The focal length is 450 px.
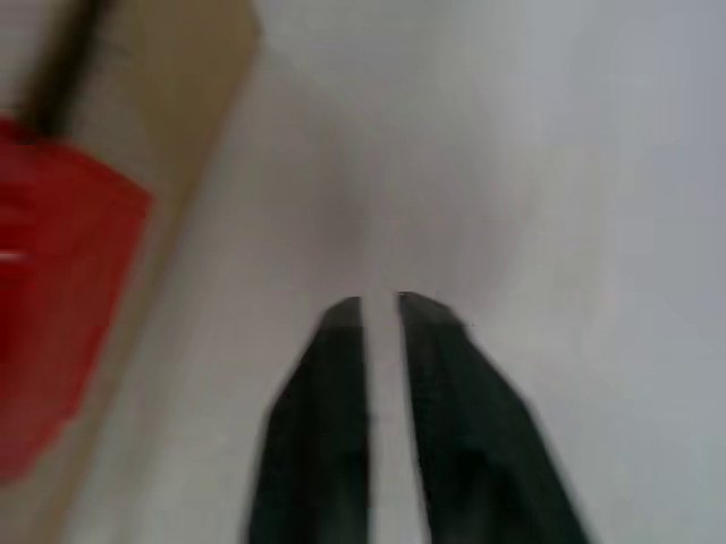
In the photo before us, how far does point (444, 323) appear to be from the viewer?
0.255 ft

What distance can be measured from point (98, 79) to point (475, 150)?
0.09m

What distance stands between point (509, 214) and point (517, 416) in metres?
0.07

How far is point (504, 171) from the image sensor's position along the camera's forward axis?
4.89 inches

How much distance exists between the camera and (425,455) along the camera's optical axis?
66mm

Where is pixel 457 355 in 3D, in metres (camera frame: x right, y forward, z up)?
(0.016, 0.072, -0.014)

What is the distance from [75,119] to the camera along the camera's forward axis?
0.227 ft

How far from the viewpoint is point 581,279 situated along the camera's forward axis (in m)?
0.12

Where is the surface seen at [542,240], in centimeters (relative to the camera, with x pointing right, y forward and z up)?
(5.1, 12.1, 0.7)

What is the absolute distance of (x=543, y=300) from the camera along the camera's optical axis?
0.383 feet

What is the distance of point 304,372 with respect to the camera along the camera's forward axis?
0.234ft

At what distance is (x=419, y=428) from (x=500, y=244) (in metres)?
0.07

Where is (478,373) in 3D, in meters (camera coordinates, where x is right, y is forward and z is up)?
(0.019, 0.070, -0.016)

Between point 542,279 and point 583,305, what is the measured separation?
13mm

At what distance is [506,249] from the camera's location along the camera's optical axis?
12.0cm

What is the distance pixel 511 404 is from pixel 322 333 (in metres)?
0.03

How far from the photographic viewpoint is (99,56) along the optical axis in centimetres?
7.1
